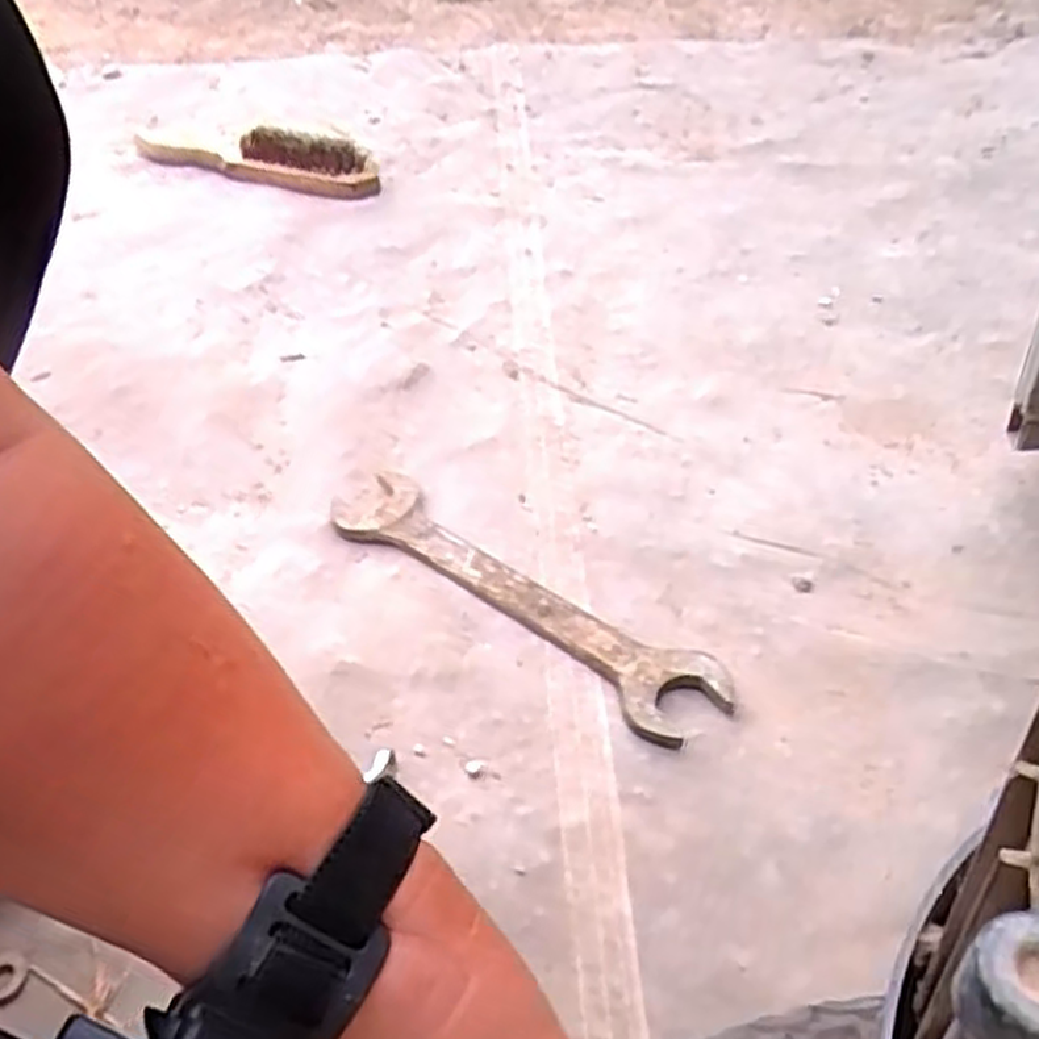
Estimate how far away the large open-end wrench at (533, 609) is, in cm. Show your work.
Opposite edges: (357, 493), (732, 714)
Real size across the view ≈ 25.8 cm
Size in the image = sqrt((732 - 357)^2 + (714 - 493)^2) = 435 px
Focal length ≈ 1040 px
Depth = focal length * real size / size in the image = 1040 * 25.8 / 435 = 61.7 cm
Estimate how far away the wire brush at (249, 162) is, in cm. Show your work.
Opposite edges: (134, 136), (380, 174)
Real size across the view ≈ 23.8 cm
Size in the image = sqrt((380 - 134)^2 + (174 - 136)^2) = 249 px
Depth = focal length * real size / size in the image = 1040 * 23.8 / 249 = 99.4 cm
